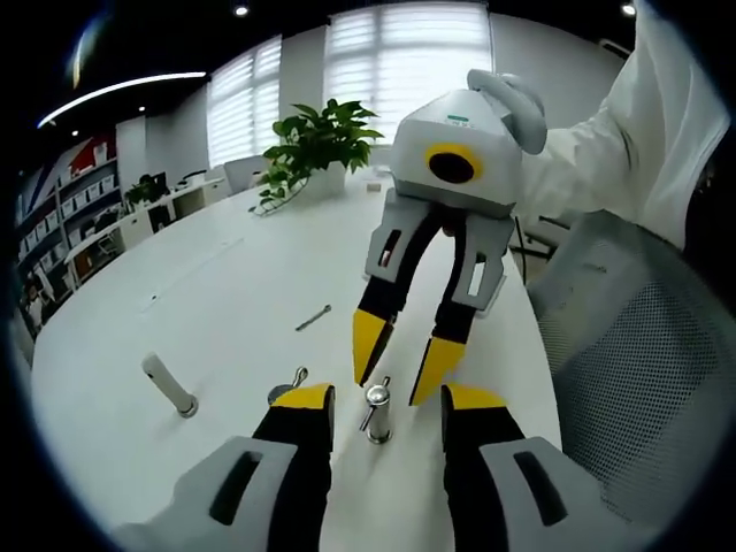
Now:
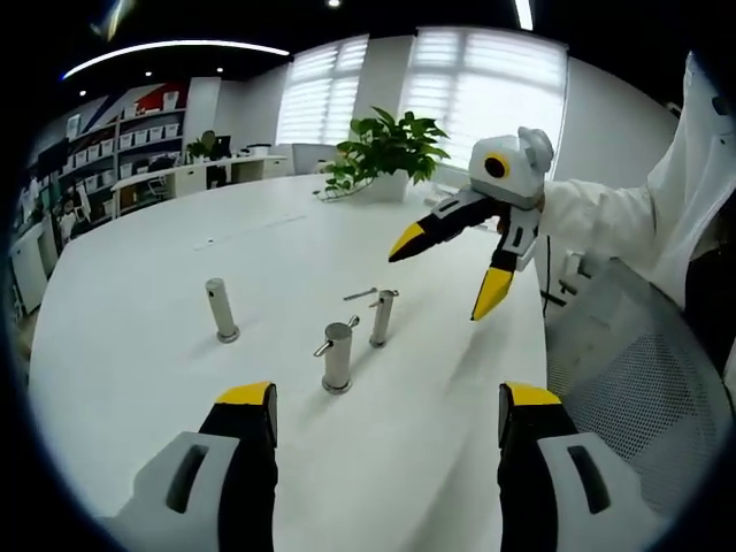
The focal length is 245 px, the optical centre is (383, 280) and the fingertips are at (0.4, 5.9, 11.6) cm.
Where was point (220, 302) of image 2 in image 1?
[164, 379]
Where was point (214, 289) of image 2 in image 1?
[151, 370]
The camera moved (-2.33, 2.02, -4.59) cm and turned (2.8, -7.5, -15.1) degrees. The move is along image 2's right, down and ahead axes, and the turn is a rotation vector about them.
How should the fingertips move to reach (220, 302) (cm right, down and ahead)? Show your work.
Same point in image 1: (164, 379)
Lens distortion: too large to triangulate
Depth by eye ≈ 19.0 cm
Right of the camera ≈ -15.2 cm
Down from the camera ≈ 2.0 cm
Offset = (right, down, depth) - fingertips = (-15.2, 2.0, 19.0) - (0.4, 5.9, 11.6) = (-15.6, -3.9, 7.4) cm
Would closing now pinch that exact spot? no
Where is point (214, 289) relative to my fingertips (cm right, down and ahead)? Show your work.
Same point in image 1: (151, 370)
Lens distortion: too large to triangulate
Depth by eye ≈ 18.1 cm
Right of the camera ≈ -15.1 cm
Down from the camera ≈ 0.8 cm
Offset = (right, down, depth) - fingertips = (-15.1, 0.8, 18.1) - (0.4, 5.9, 11.6) = (-15.5, -5.1, 6.5) cm
Would closing now pinch that exact spot? no
